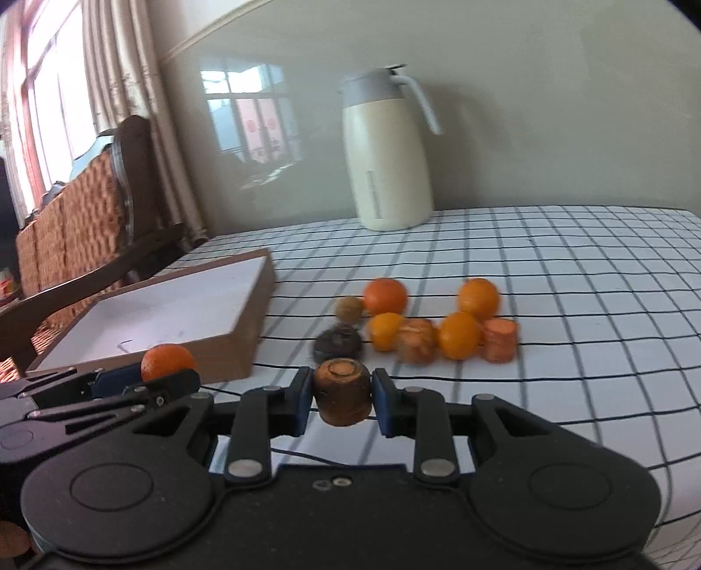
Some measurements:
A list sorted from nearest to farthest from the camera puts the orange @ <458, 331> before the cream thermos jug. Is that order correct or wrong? Correct.
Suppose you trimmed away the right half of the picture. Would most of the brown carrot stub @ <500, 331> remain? No.
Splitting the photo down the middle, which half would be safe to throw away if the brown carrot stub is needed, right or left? Left.
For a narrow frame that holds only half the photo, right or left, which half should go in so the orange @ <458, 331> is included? Right.
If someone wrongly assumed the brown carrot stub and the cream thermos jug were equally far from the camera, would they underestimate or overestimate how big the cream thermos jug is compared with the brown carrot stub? Underestimate.
